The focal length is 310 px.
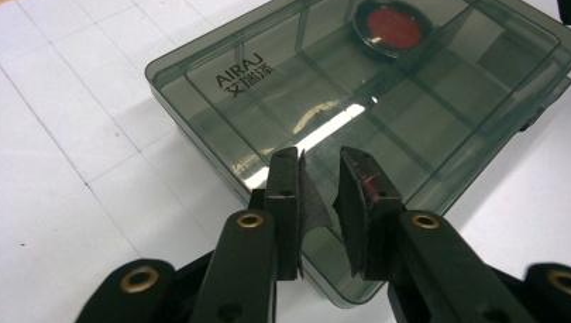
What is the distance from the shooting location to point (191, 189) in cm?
16.1

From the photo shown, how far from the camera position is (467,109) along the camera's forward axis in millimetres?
199

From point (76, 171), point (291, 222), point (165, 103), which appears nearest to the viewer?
point (291, 222)

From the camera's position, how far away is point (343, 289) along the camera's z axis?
9.3 cm

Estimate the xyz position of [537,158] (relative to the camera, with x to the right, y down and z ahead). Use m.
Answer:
(0.159, -0.002, 0.190)

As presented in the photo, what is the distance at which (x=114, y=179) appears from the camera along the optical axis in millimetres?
159

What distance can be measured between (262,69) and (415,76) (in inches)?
4.06

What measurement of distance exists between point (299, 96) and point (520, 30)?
14.0 centimetres

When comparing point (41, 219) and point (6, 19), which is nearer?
point (41, 219)

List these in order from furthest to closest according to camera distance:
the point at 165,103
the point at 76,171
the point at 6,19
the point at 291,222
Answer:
the point at 6,19
the point at 76,171
the point at 165,103
the point at 291,222

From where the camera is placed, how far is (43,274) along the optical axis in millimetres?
138

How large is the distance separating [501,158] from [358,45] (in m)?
0.12

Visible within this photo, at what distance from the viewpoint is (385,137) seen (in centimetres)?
18.4

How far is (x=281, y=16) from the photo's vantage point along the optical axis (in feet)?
0.55

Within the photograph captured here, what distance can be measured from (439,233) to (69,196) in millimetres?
167

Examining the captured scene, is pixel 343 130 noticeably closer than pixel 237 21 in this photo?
No

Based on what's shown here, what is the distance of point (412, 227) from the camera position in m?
0.07

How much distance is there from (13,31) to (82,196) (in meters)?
0.13

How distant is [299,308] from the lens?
0.463 feet

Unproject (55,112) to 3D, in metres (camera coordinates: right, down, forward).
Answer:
(-0.131, -0.028, 0.173)

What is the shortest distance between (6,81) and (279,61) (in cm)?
16.2

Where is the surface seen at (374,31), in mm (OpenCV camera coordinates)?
(61, -89, 206)
